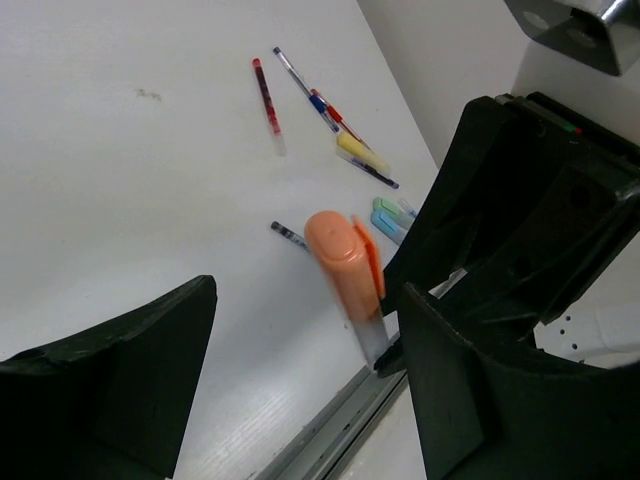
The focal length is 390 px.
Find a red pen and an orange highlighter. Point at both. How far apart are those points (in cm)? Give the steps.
Red pen: pixel (272, 117), depth ≈ 51.6 cm
Orange highlighter: pixel (343, 247), depth ≈ 11.3 cm
Difference across the image ≈ 18.1 cm
Depth difference = 51.6 - 11.3 = 40.3 cm
Straight-line distance = √(difference across the image² + depth difference²) = √(18.1² + 40.3²) = 44.2 cm
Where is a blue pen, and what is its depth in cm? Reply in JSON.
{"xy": [383, 222], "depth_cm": 60.1}
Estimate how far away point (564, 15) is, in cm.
12.4
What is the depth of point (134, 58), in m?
0.408
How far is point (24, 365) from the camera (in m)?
0.064
